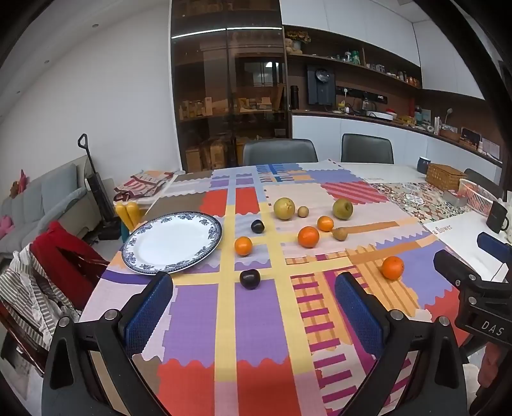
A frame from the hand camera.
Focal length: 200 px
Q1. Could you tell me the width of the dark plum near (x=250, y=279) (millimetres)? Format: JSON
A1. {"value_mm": 30}

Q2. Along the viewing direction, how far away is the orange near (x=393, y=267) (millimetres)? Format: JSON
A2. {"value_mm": 242}

